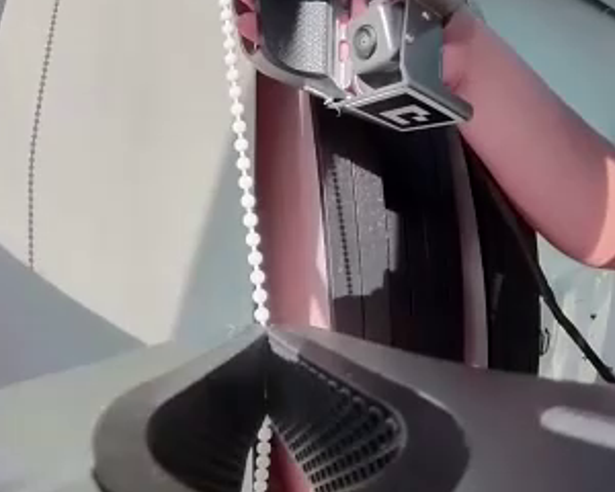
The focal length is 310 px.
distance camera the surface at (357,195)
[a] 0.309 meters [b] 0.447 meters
a
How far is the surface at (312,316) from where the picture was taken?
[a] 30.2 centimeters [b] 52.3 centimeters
a
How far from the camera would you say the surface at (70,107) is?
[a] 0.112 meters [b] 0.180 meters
b
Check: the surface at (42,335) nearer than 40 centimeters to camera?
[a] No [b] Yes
b
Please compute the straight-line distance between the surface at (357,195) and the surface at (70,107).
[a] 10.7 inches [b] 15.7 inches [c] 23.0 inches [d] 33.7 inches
a
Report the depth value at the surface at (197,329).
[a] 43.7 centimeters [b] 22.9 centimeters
b
